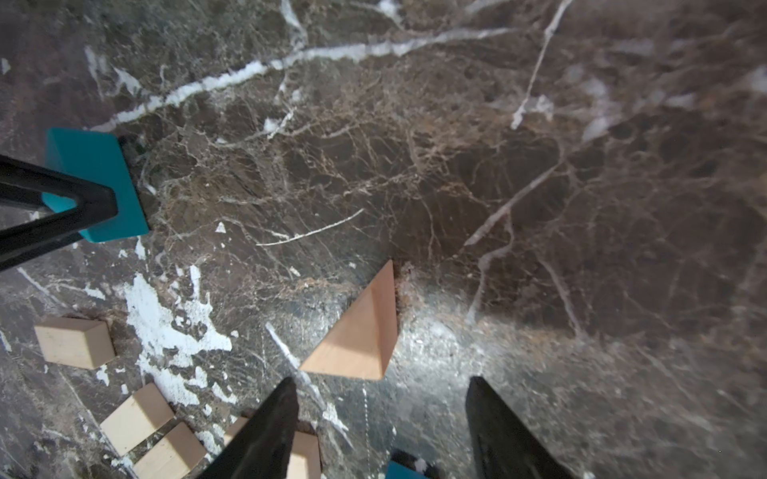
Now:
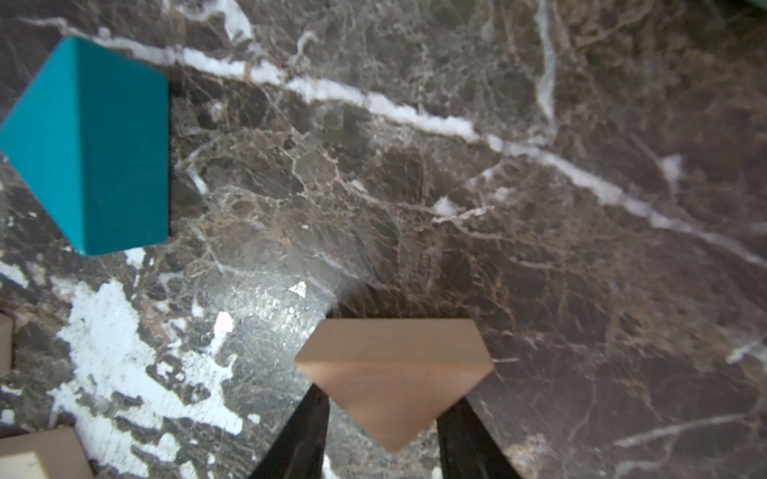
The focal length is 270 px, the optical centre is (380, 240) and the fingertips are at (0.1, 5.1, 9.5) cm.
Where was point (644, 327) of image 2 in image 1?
[434, 136]
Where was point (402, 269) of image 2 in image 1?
[266, 182]
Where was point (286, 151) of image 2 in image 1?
[180, 142]
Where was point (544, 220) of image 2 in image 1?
[329, 96]
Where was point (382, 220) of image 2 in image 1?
[242, 155]
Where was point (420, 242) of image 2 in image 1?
[267, 158]
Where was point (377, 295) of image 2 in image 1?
[261, 208]
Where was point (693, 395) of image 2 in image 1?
[502, 171]
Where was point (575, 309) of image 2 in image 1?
[380, 149]
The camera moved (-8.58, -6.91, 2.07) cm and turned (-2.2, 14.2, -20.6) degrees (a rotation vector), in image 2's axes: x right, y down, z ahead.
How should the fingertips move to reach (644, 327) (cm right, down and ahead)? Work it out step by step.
Match in image 1: (434, 136)
Lens distortion: small
Without the rotation = (434, 136) rotated by (2.2, -14.2, 20.6) degrees = (402, 141)
Shift in x = 402 - 644 = -242 px
Pixels from centre = 402 - 380 = 22 px
Depth = (focal length · move right - pixels from centre · move ahead) / shift = (270 · (-8.58) - 22 · 2.07) / (-242) = (-2316.6 - 45.54) / (-242) = -2362.14 / (-242) = 9.8 cm
Right of the camera ≈ 9.6 cm
Down from the camera ≈ 3.0 cm
From the fingertips = (right, down, depth) - fingertips = (9.6, 3.0, 9.8) - (0.1, 5.1, 9.5) = (9.5, -2.1, 0.3) cm
Is that point where the fingertips would close? no
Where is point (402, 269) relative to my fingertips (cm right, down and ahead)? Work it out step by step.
Match in image 1: (266, 182)
Lens distortion: small
Without the rotation = (266, 182) rotated by (2.2, -14.2, 20.6) degrees = (212, 107)
Shift in x = 212 - 402 = -190 px
Pixels from centre = 212 - 380 = -168 px
Depth = (focal length · move right - pixels from centre · move ahead) / shift = (270 · (-8.58) - (-168) · 2.07) / (-190) = (-2316.6 - (-347.76)) / (-190) = -1968.84 / (-190) = 10.4 cm
Right of the camera = (x - centre x) · depth / focal length = (402 - 380) · 10.4 / 270 = 0.8 cm
Down from the camera = (y - centre y) · depth / focal length = (269 - 240) · 10.4 / 270 = 1.1 cm
From the fingertips = (right, down, depth) - fingertips = (0.8, 1.1, 10.4) - (0.1, 5.1, 9.5) = (0.7, -4.0, 0.9) cm
Is that point where the fingertips would close? no
